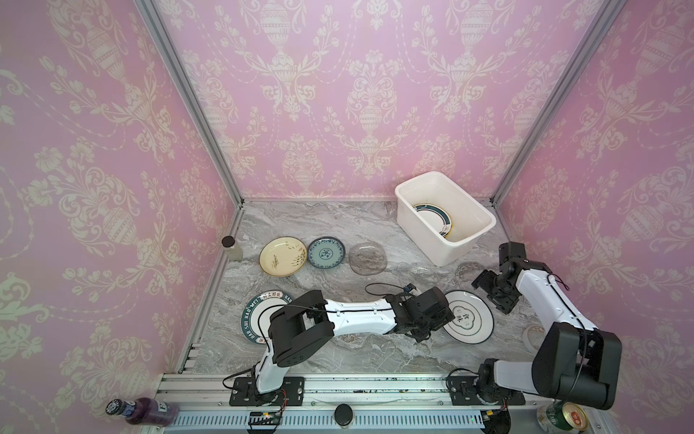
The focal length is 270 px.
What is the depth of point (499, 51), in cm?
80.1
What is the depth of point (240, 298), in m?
0.935
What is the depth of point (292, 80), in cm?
87.0
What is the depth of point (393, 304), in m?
0.613
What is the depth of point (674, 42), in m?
0.583
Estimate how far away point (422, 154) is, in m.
1.086
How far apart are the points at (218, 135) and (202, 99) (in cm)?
13.6
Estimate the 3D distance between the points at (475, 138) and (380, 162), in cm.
37.3
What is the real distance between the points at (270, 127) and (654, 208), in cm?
112.3
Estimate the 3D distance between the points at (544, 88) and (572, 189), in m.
0.346
